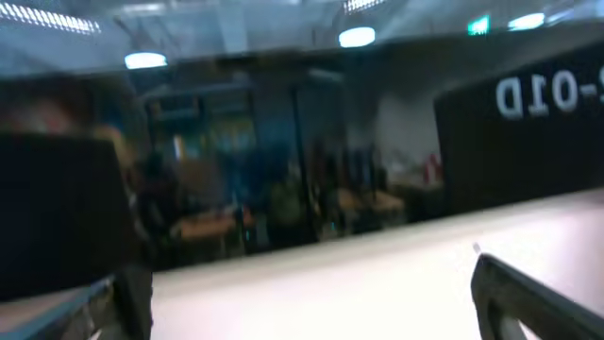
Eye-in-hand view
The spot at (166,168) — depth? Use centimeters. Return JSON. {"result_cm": 159}
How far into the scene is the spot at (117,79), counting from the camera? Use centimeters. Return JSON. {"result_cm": 153}
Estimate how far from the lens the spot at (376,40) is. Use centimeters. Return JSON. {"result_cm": 164}
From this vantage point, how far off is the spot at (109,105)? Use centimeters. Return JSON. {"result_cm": 153}
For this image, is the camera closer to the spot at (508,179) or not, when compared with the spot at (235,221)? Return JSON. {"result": true}
